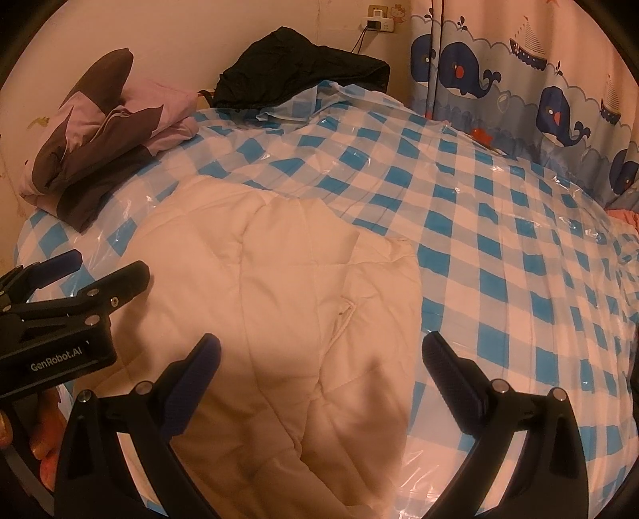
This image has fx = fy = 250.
Quick one: how much further out is point [409, 169] than point [201, 289]?
Answer:
~37.4 cm
How far does the camera sit from point [168, 147]?
Answer:
~36.3 cm
Give me the range from the camera to point [221, 127].
Answer:
~51.1 cm
Could you figure out which of point [189, 226] and point [229, 425] is farther away?
Answer:
point [189, 226]
What's the length of the vector from point [168, 147] to point [229, 425]?
Answer:
~47.1 cm
How far back from the lens is point [194, 321]?
Answer:
~13.0 cm
